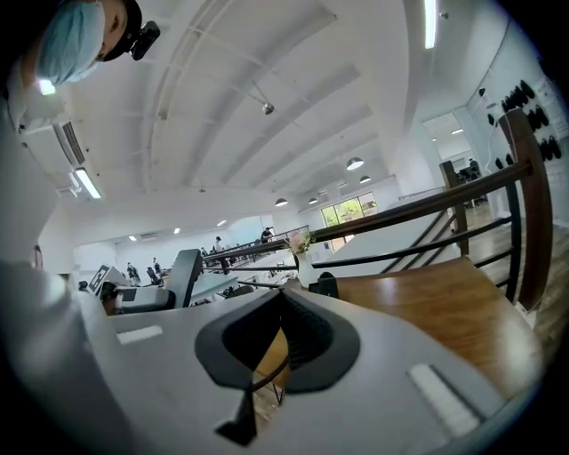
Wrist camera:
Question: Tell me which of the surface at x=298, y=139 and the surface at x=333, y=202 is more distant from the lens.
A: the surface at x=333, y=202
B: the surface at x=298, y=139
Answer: A: the surface at x=333, y=202

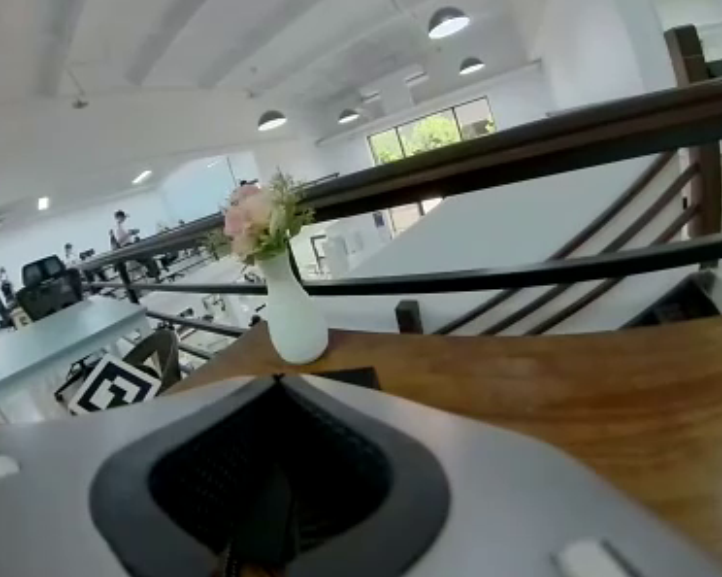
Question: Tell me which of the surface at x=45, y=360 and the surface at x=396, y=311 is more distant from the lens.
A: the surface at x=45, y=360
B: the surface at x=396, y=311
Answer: B: the surface at x=396, y=311

